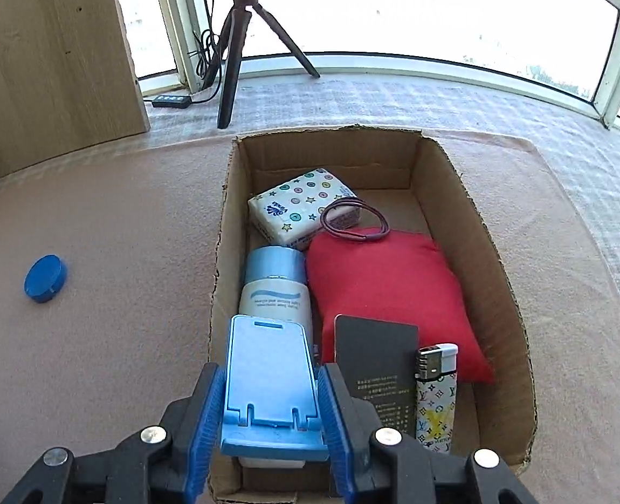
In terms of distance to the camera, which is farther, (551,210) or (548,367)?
(551,210)

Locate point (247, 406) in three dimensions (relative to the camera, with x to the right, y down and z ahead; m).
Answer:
(-0.019, 0.049, 0.097)

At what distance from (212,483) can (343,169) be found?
0.849ft

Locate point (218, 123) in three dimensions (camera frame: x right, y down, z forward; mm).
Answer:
(-111, -165, 390)

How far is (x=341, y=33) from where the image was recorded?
0.477 metres

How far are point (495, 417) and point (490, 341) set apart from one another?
1.91 inches

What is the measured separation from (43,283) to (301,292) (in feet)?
0.794

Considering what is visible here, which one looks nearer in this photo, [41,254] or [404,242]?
[404,242]

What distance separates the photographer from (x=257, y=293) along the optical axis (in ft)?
0.677

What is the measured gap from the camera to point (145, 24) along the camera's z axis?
1.327ft

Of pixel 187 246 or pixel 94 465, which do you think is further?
pixel 187 246

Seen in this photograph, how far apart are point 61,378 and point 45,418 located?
1.48 inches

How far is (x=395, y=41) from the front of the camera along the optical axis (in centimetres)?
48.9

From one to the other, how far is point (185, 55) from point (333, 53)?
0.799 ft

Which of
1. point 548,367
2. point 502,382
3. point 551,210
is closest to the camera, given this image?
point 502,382

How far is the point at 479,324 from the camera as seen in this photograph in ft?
0.652

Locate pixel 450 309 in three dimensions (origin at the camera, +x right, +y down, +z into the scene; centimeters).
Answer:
(8.5, 3.2, 18.6)

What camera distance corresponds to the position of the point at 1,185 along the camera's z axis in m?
0.369

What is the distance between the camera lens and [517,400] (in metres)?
0.148

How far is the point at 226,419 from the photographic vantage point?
0.300 ft

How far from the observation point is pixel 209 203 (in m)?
0.305

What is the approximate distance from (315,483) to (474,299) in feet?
0.517

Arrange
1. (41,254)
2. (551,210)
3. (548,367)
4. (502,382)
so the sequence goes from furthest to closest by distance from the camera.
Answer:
(551,210)
(41,254)
(548,367)
(502,382)
